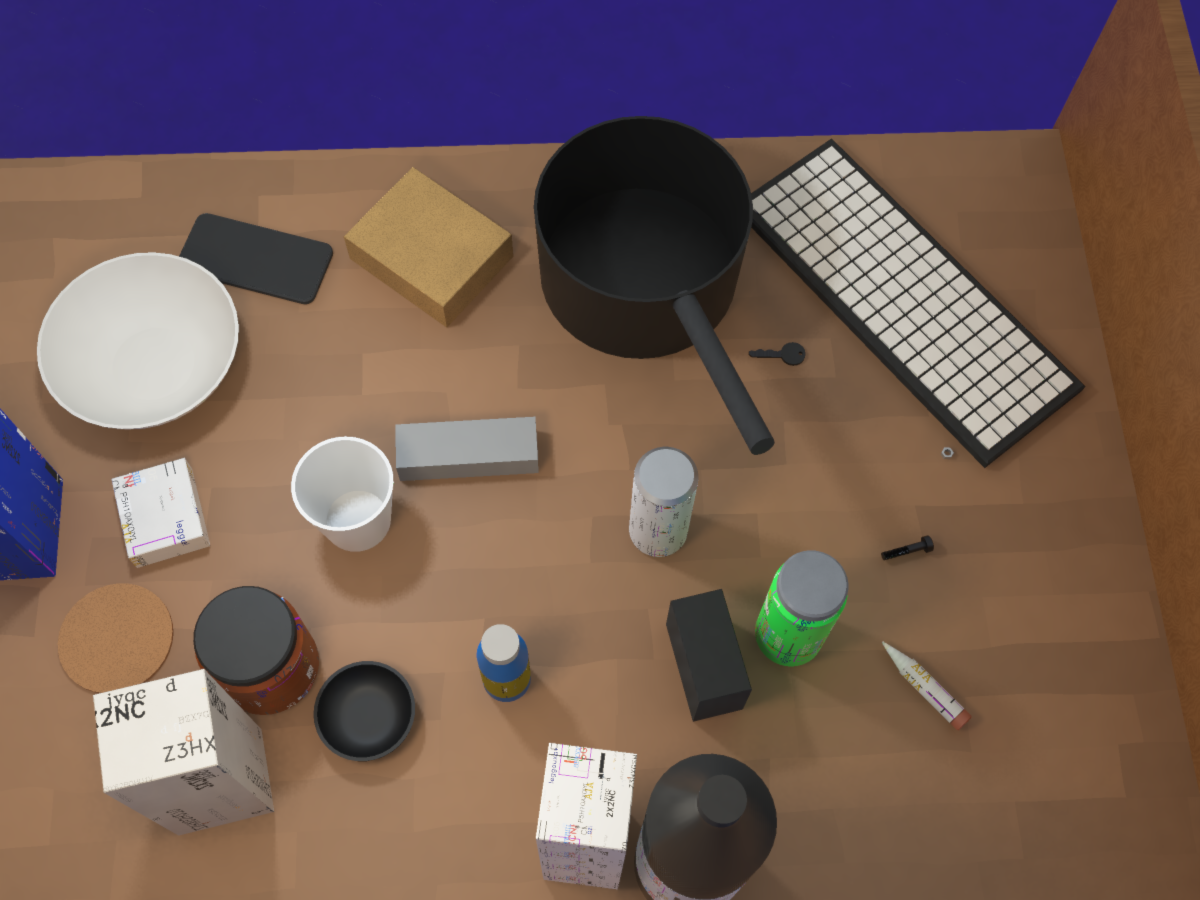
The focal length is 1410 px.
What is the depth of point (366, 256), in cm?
134.9
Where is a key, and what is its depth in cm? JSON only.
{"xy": [785, 353], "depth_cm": 134.7}
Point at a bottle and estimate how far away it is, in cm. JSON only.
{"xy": [504, 663], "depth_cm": 111.9}
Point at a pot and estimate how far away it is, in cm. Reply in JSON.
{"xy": [648, 243], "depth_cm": 139.4}
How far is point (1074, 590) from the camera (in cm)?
125.9
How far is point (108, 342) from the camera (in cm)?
133.9
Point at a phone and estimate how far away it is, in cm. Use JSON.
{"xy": [258, 257], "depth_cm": 137.6}
